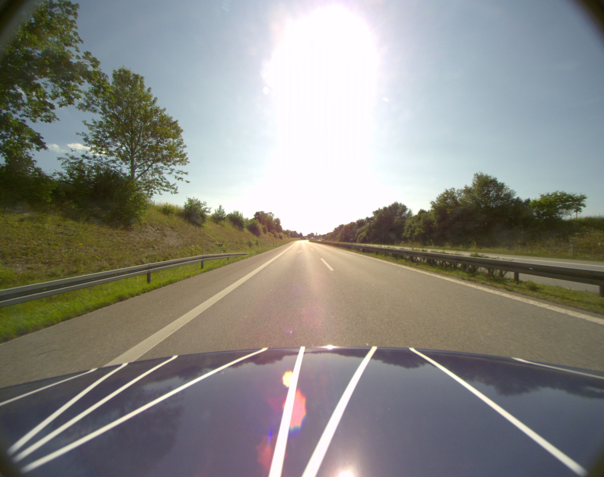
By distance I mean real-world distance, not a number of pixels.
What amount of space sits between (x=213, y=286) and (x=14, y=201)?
11.5 m

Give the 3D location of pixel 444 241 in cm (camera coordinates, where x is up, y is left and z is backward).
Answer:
(-11, -2380, -3580)

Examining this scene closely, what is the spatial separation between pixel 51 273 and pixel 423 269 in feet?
50.4

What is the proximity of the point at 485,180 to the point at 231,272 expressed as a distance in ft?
117

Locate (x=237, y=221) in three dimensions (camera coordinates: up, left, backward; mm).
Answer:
(4079, 14174, -45617)

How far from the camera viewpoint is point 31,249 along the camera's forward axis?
8.22 metres

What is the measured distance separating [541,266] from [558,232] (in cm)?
1428

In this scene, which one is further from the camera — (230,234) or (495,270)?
(230,234)

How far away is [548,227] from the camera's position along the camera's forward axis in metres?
23.1

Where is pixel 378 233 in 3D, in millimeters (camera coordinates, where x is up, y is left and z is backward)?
(2257, -22185, -62855)

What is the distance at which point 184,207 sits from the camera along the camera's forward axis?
26.8m

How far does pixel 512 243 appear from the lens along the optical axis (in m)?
24.0

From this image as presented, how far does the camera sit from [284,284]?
7.82 m

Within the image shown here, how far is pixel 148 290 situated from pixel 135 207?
38.7 ft

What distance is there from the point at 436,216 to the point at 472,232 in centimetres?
611

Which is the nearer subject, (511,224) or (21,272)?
(21,272)

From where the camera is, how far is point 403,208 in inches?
2344

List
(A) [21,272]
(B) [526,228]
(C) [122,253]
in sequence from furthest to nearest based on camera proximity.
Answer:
(B) [526,228], (C) [122,253], (A) [21,272]

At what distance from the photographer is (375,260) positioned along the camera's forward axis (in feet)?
49.7

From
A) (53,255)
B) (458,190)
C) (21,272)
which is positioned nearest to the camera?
(21,272)

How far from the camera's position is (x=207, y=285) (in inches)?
312

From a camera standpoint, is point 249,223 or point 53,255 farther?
point 249,223

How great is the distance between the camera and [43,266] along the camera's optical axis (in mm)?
7864
